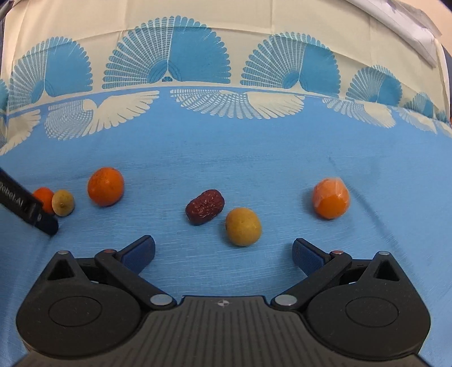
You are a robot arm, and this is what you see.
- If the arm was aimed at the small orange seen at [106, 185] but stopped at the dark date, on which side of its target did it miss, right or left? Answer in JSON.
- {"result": "right"}
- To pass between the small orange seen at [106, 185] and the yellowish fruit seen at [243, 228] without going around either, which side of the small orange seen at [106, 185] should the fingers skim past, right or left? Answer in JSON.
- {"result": "right"}
